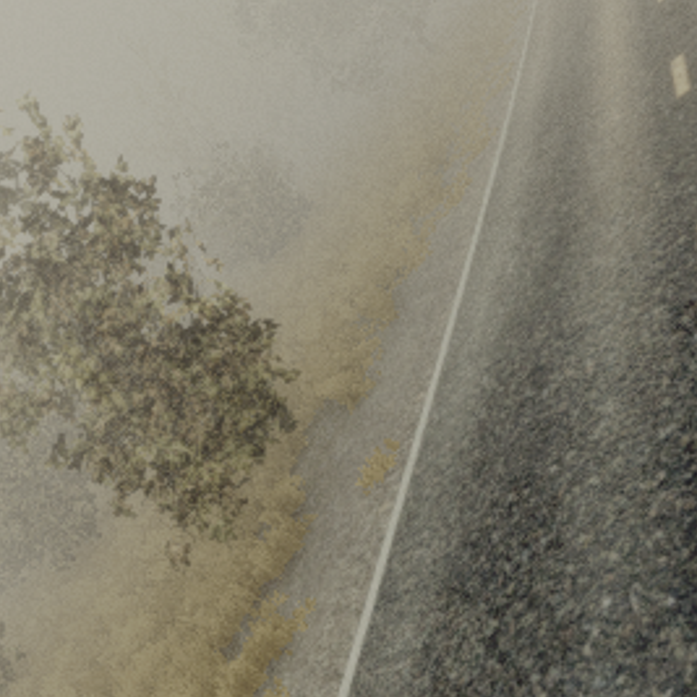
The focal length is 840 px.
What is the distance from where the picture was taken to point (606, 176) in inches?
418

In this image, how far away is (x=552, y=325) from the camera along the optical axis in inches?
344

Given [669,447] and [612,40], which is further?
[612,40]

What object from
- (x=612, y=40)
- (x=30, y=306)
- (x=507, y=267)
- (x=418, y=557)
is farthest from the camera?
(x=612, y=40)

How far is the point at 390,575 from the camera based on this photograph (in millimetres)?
7690

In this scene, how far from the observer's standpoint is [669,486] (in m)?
5.57

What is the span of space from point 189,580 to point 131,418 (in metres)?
3.19

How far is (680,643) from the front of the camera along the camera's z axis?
4.59 meters

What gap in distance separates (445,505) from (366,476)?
2.27 metres

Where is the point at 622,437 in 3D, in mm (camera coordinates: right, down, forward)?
(1977, 662, 6364)

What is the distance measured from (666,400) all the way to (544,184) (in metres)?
6.79

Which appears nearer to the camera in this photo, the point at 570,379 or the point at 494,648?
the point at 494,648

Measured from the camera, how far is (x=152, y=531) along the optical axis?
14668 mm

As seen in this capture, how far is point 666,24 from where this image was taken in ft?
43.7

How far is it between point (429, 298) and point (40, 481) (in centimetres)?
1100

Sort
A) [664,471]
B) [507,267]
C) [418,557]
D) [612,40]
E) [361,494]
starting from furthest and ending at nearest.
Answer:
[612,40], [507,267], [361,494], [418,557], [664,471]

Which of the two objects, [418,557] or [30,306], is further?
[30,306]

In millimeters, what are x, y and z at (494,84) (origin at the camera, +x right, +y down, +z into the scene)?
(3819, -7094, 23249)

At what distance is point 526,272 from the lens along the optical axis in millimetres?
10456

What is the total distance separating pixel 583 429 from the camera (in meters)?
6.85

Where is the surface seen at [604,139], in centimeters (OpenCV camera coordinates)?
(337, -279, 1170)

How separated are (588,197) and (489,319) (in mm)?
1948
